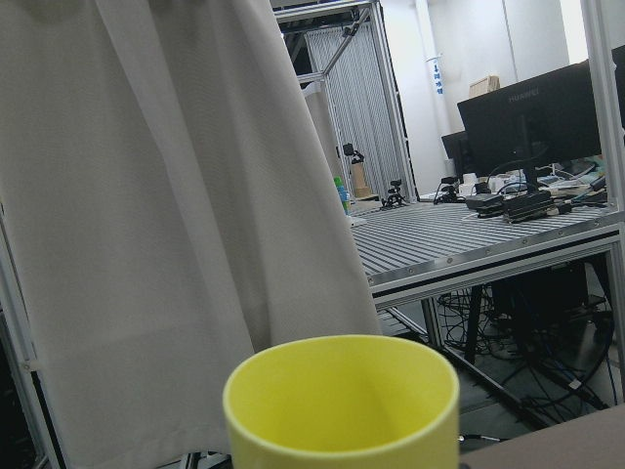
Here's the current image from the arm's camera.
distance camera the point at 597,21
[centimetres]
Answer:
Approximately 87.9cm.
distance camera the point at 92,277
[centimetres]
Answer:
Approximately 77.8cm.
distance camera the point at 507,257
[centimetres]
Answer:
Approximately 87.1cm.
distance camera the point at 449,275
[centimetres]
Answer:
Approximately 87.5cm.
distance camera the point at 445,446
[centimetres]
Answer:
Approximately 12.0cm.
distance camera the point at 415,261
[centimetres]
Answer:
Approximately 88.1cm.
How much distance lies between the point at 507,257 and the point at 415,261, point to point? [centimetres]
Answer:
Approximately 17.4cm.
